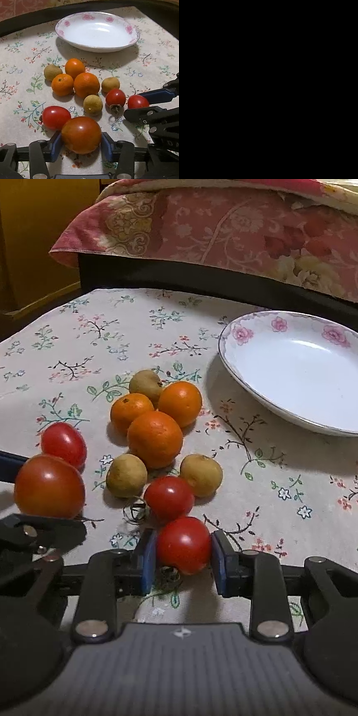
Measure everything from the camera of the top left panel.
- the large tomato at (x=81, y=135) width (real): 0.040 m
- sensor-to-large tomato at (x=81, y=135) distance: 0.132 m
